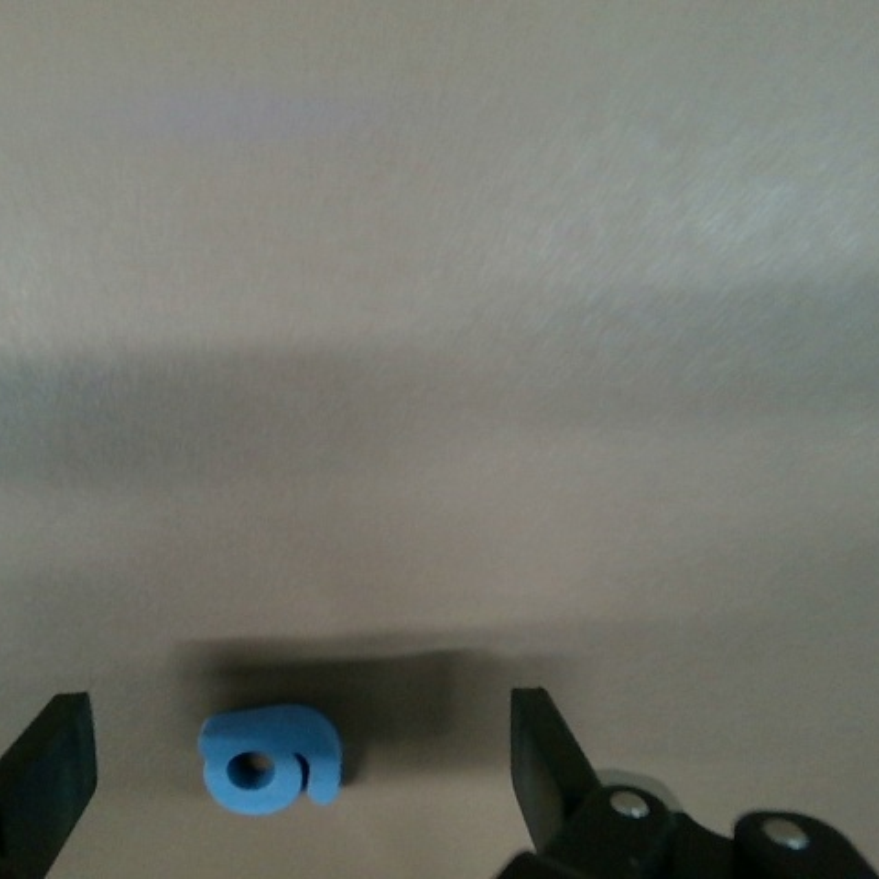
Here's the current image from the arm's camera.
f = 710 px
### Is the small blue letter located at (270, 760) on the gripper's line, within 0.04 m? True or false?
True.

